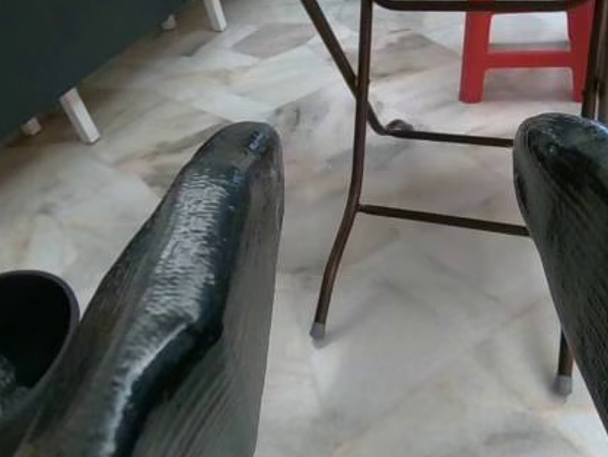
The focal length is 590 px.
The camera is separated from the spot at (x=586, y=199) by 68 millimetres.
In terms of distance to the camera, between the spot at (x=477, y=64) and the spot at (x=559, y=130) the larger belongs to the spot at (x=477, y=64).
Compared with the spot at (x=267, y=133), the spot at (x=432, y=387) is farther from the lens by 863 millimetres.
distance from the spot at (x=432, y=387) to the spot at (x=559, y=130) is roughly 925 millimetres
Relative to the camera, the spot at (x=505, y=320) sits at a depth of 1009 millimetres.
